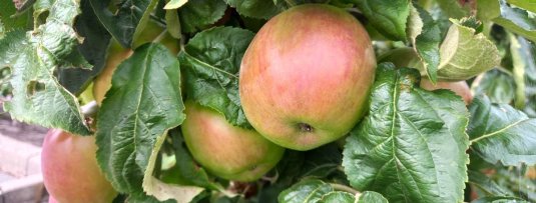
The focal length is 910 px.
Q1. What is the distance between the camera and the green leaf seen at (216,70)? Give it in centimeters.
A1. about 52.2 cm

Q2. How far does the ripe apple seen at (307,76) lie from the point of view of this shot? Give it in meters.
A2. about 0.463 m

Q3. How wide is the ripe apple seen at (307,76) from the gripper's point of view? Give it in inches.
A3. about 3.0 in

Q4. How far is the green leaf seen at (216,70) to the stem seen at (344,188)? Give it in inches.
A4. about 3.9 in

